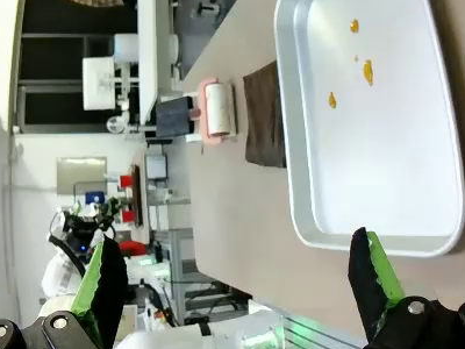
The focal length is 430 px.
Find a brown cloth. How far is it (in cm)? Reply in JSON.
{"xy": [264, 144], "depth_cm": 70.1}
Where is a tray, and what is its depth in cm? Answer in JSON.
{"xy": [373, 162], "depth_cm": 43.7}
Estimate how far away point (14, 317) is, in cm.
491.7
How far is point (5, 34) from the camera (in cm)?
561.8
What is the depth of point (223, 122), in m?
0.864
